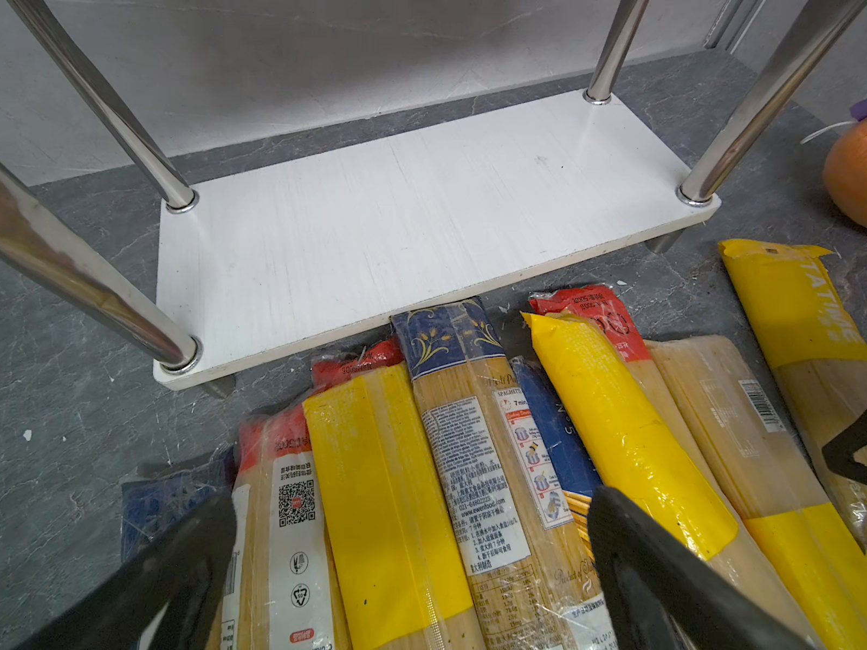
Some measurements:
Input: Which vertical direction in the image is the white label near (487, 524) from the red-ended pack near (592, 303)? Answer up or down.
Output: down
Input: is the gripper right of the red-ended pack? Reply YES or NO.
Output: NO
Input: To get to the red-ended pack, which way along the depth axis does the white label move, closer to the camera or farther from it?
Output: farther
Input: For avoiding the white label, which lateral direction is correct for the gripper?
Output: left
